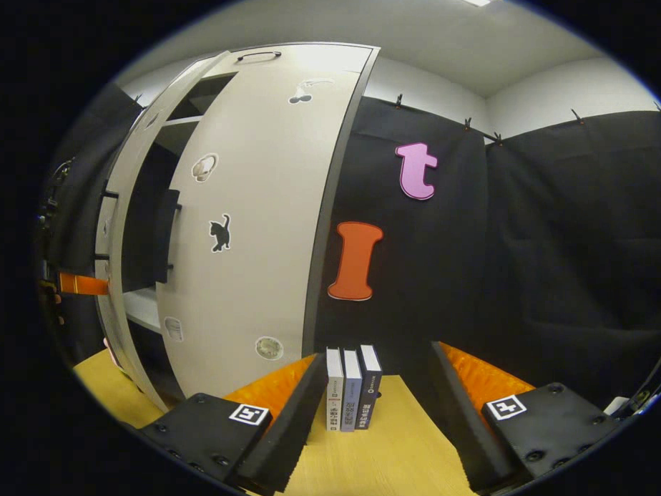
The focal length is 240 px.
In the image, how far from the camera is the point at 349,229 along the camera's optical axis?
0.805 meters

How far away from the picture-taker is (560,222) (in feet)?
1.710

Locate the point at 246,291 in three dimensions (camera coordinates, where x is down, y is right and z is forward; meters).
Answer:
(0.072, -0.128, 0.322)

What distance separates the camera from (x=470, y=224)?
0.839 m

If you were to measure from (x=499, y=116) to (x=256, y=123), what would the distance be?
1.790m

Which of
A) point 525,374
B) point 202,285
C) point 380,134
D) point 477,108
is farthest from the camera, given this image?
point 477,108

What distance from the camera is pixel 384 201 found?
0.832m

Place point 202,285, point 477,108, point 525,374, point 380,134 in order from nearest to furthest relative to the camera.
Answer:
point 202,285 < point 525,374 < point 380,134 < point 477,108

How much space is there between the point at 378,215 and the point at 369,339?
53.4cm

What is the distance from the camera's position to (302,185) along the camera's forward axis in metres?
0.333

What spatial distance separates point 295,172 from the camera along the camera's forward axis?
33.1 centimetres

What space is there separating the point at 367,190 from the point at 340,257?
30.4cm

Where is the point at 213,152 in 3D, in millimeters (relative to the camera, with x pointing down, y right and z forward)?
(-176, -201, 312)

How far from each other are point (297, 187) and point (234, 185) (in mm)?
98

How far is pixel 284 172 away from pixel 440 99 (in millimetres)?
1638

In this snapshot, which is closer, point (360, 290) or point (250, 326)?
point (250, 326)

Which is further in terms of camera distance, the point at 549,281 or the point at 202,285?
the point at 549,281

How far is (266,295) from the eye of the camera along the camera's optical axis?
0.326 meters

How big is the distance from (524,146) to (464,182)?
0.422 m

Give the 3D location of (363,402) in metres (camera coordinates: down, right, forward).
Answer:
(0.431, 0.059, 0.439)

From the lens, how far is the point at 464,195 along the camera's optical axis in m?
0.848

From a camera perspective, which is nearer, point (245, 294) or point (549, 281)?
point (245, 294)

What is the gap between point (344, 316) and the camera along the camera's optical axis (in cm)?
79.5
